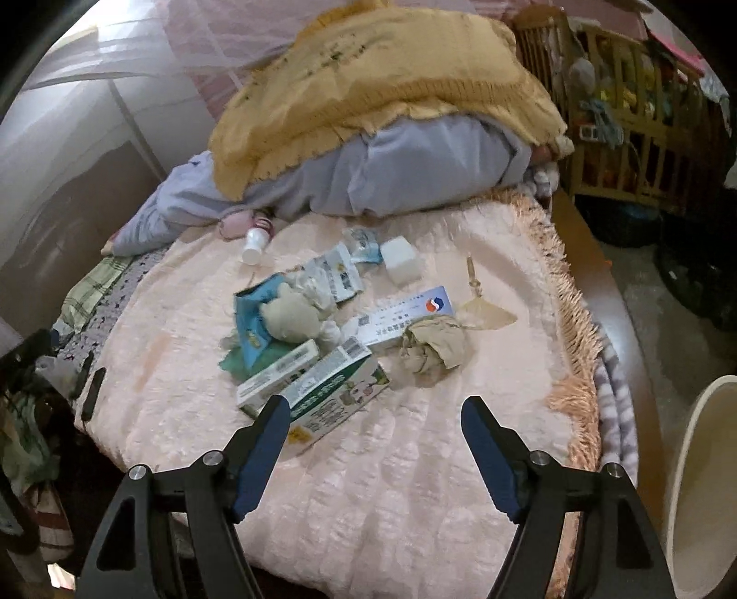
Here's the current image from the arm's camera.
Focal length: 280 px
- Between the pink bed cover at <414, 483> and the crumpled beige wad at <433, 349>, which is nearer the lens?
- the pink bed cover
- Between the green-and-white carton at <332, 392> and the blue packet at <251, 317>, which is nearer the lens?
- the green-and-white carton
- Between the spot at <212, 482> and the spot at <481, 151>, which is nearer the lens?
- the spot at <212, 482>
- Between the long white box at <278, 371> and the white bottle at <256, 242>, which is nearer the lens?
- the long white box
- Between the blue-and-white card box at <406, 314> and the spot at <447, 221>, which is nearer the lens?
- the blue-and-white card box at <406, 314>
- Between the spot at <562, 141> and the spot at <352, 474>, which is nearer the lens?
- the spot at <352, 474>
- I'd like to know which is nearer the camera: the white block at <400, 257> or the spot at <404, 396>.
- the spot at <404, 396>
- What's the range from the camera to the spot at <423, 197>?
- 348 mm
